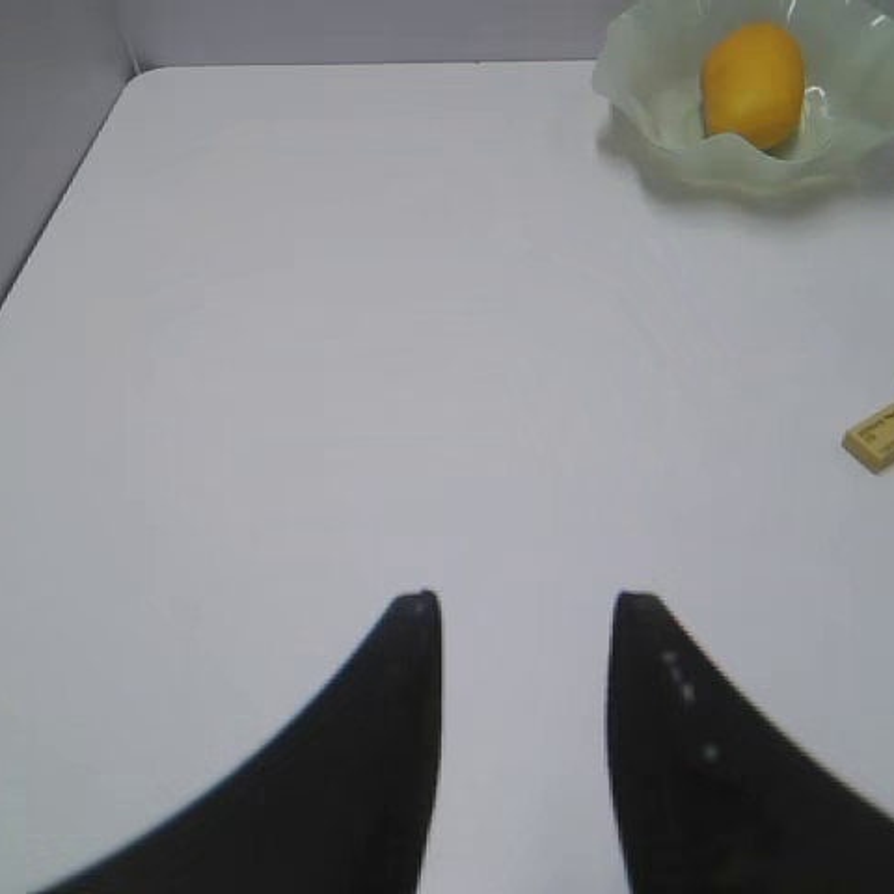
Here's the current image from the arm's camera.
Need to know: does aligning with the eraser require a leftward move of the jaws? True or false?
False
Quick check: fingertips to the eraser, along the approach axis, how far? (Unit: centimeters) Number only.
29.4
